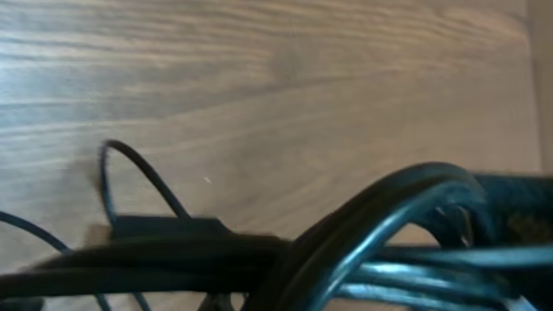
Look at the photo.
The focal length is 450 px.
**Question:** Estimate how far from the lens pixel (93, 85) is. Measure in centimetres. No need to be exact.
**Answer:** approximately 28cm

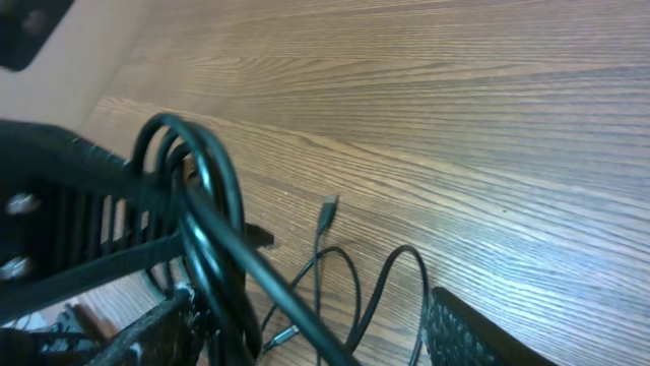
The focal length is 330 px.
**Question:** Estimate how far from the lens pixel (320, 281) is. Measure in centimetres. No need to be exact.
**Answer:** approximately 34cm

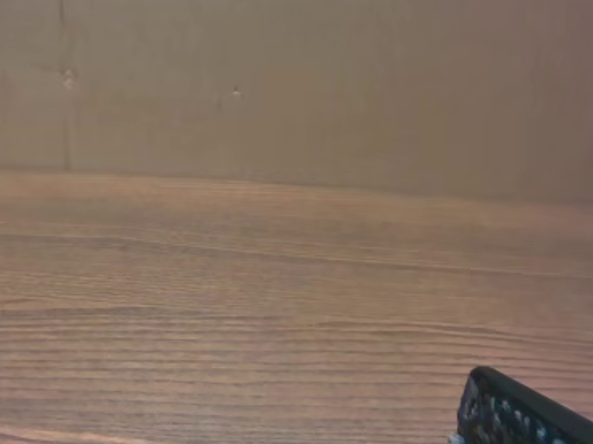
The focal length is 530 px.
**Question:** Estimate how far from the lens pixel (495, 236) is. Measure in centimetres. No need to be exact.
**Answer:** approximately 59cm

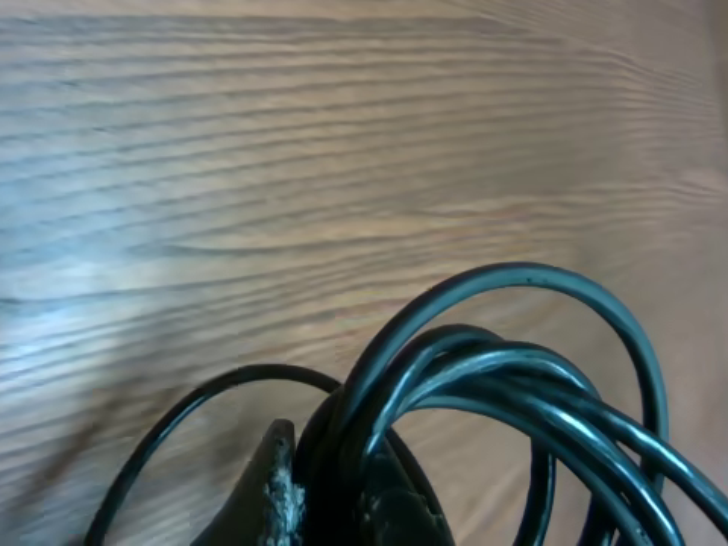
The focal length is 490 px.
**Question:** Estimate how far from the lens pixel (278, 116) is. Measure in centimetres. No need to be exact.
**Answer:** approximately 21cm

